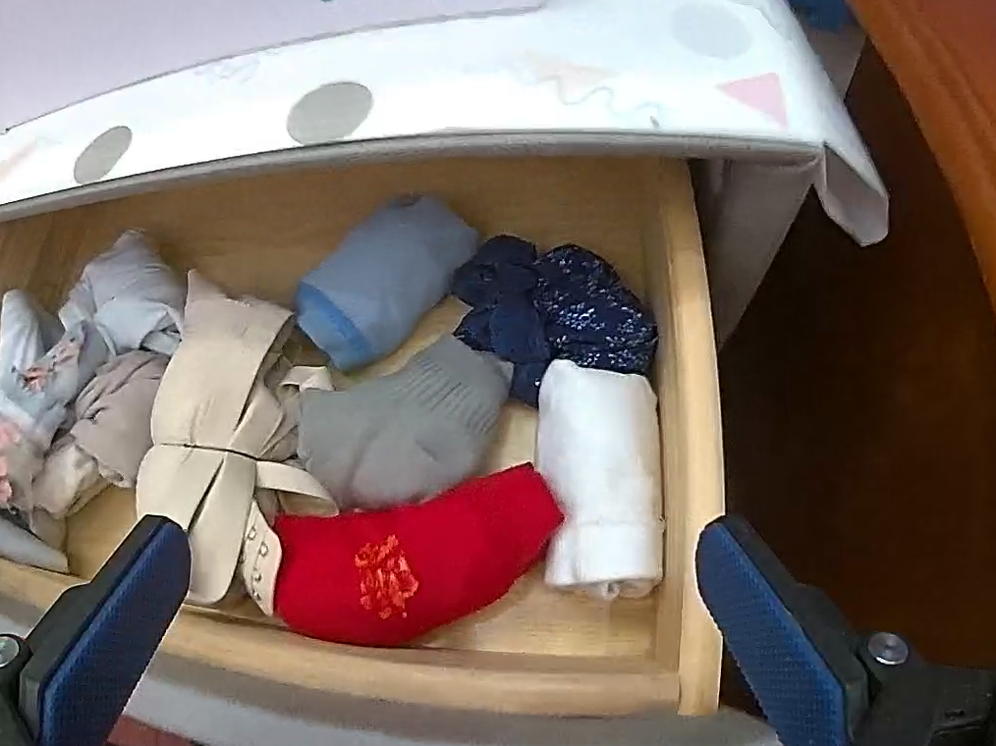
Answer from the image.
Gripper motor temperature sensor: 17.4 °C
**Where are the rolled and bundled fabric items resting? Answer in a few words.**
In an open wooden drawer

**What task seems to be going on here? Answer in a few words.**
Sorting or organizing folded clothing

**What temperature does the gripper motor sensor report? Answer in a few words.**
17.4 °C

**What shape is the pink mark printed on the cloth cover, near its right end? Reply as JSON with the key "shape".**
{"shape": "triangle"}

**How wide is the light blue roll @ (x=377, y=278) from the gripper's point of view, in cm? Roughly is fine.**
6 centimetres

